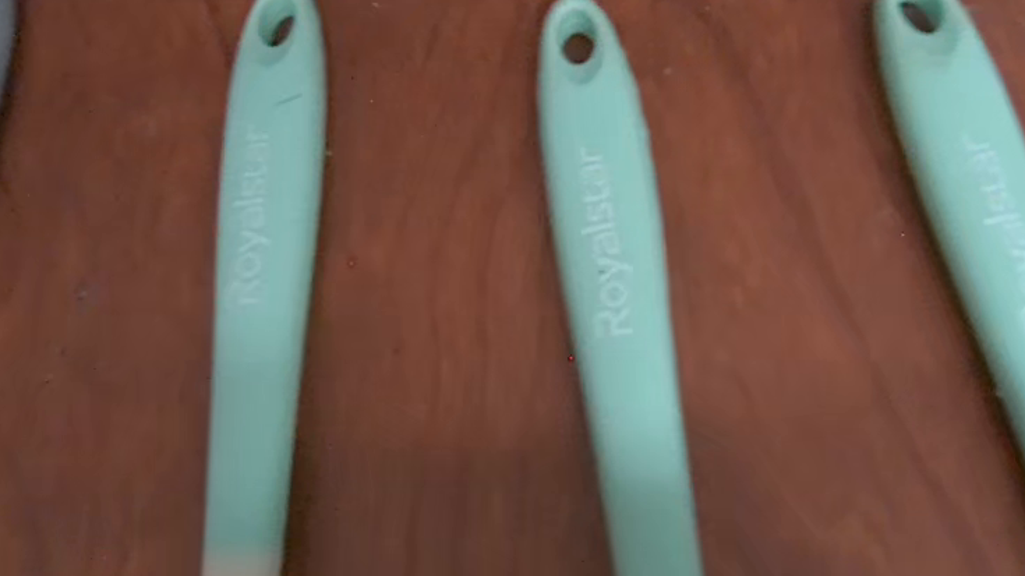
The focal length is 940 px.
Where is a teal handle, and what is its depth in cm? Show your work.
Position in the image: (590, 101)
Endpoints: (568, 315), (668, 303)
Size in the image = sqrt((668 - 568)**2 + (315 - 303)**2) = 101 px
Real size ~ 1.7 cm
Distance = focal length * real size / size in the image = 940 * 1.7 / 101 = 15.8 cm
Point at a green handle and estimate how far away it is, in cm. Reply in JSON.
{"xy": [953, 113], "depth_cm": 16.8}
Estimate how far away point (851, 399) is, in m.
0.16
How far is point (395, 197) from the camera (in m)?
0.19
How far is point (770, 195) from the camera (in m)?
0.18
